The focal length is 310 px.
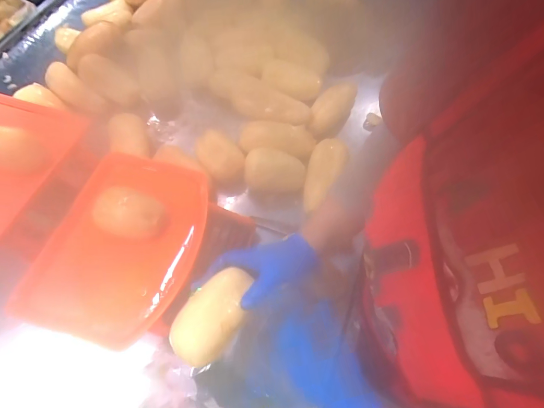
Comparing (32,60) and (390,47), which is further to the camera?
(390,47)

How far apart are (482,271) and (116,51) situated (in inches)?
31.93

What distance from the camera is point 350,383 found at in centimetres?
46.1

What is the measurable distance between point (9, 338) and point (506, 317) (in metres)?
0.662

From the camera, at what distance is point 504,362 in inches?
7.66

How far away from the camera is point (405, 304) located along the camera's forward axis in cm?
26.8

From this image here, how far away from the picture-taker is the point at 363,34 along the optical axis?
1093 mm

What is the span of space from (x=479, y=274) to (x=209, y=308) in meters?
0.293

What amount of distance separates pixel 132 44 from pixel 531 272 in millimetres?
838

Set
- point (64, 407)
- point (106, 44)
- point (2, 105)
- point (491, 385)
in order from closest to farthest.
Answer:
point (491, 385) → point (64, 407) → point (2, 105) → point (106, 44)

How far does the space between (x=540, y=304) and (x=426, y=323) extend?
8.2 centimetres

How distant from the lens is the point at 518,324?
18.9cm

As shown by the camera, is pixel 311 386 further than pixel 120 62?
No

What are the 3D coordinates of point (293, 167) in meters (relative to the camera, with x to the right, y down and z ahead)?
(0.043, -0.074, 0.624)

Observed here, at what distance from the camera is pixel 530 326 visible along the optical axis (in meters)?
0.184

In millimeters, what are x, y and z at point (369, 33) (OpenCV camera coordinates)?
(349, -611, 1097)

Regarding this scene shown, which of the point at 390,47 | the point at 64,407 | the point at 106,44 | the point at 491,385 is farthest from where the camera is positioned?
the point at 390,47

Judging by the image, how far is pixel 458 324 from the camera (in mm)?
222

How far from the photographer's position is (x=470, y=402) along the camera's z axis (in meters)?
0.212

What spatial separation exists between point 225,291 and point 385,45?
1.146 m

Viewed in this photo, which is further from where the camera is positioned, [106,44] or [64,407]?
[106,44]

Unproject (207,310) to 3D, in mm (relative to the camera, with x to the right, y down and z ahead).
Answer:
(-81, 134, 384)

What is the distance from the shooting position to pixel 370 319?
0.436 m
